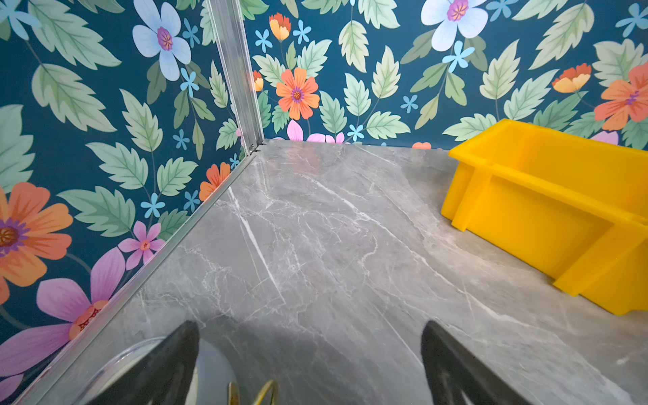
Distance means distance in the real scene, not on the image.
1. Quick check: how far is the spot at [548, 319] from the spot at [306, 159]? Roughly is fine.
35 cm
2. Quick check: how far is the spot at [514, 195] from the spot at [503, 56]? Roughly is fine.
27 cm
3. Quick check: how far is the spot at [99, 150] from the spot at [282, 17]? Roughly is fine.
33 cm
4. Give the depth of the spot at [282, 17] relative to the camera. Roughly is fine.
38 cm
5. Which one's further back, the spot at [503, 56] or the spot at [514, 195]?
The spot at [503, 56]
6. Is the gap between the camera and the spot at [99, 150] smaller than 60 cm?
Yes
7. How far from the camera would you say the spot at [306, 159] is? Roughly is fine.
42 cm
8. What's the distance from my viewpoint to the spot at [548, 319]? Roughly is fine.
18 cm
